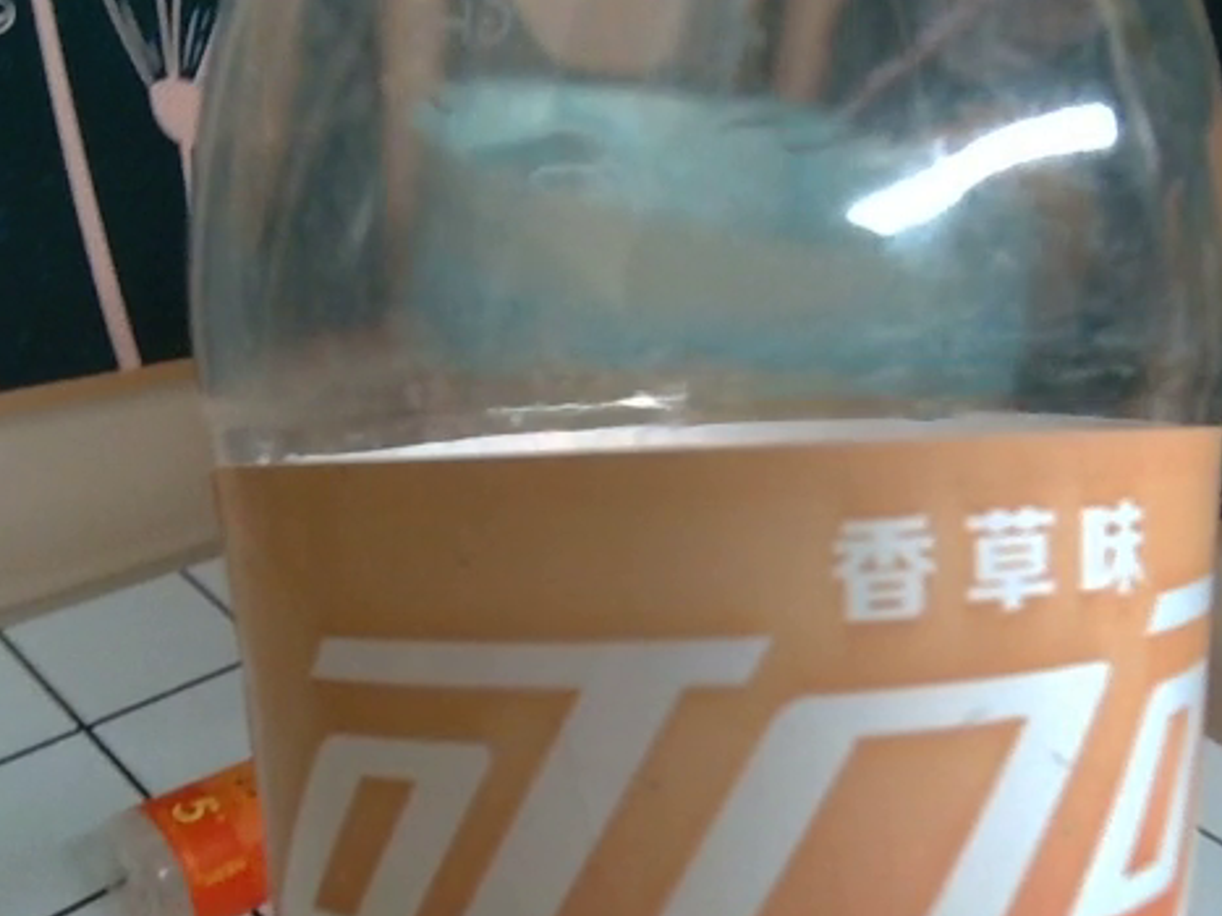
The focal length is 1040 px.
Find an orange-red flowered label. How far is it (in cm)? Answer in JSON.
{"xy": [731, 791], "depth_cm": 4.9}
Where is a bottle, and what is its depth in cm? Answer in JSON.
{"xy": [718, 352], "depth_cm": 6.9}
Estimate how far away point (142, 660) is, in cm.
54.9
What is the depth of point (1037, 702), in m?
0.052
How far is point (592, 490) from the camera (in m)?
0.048
